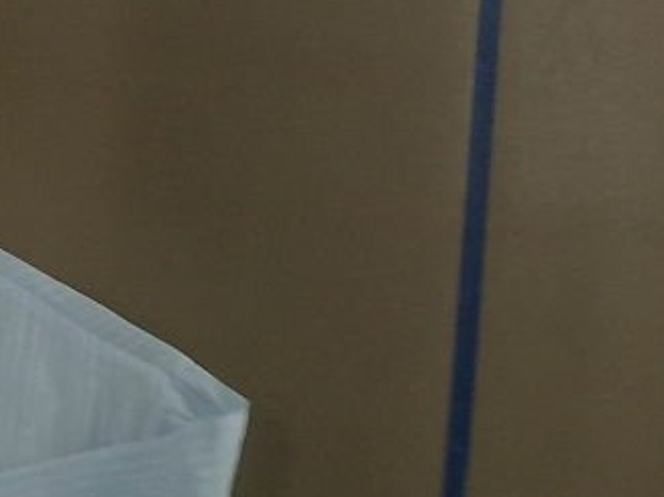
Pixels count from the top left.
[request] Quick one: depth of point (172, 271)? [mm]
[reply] Estimated at 413 mm.
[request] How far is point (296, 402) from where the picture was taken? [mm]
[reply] Point (296, 402) sits about 392 mm away.
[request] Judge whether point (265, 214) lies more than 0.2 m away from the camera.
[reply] yes
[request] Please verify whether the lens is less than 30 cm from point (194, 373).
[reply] no
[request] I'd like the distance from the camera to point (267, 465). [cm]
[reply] 38.7 cm or so.
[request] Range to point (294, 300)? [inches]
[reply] 15.9 in from the camera.
